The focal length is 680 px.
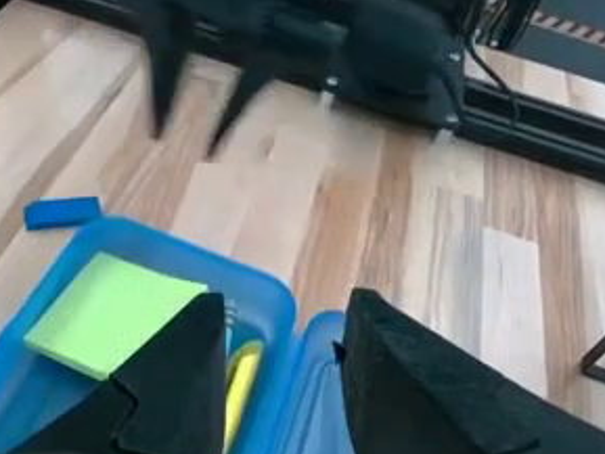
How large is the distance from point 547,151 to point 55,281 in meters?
0.460

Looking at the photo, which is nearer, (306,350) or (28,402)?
(28,402)

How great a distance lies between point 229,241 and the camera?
47.9 centimetres

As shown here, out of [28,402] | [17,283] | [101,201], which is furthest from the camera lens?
[101,201]

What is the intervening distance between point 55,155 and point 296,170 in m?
0.192

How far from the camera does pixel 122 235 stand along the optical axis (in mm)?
431

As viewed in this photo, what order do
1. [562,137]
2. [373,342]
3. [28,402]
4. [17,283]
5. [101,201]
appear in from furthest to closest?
1. [562,137]
2. [101,201]
3. [17,283]
4. [28,402]
5. [373,342]

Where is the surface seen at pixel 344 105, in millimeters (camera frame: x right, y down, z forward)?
(37, -114, 642)

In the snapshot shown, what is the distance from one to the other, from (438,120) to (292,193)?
171mm

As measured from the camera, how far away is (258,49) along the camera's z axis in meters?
0.299

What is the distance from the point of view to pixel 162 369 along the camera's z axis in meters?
0.075

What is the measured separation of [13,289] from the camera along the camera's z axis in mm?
398

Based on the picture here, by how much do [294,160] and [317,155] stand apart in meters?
0.024

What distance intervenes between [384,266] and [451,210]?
10.0 centimetres

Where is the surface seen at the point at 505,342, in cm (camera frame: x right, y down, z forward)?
(13.7, 7.8, 48.6)

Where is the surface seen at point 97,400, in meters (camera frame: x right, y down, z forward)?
(-0.021, 0.018, 0.067)

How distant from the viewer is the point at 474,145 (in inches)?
25.53

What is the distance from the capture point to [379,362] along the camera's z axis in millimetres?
84

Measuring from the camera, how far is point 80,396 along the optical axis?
35.8cm

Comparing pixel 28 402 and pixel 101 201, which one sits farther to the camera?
pixel 101 201

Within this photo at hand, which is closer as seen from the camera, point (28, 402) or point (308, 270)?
point (28, 402)

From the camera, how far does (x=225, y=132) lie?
34.7cm

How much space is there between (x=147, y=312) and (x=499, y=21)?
4.541ft
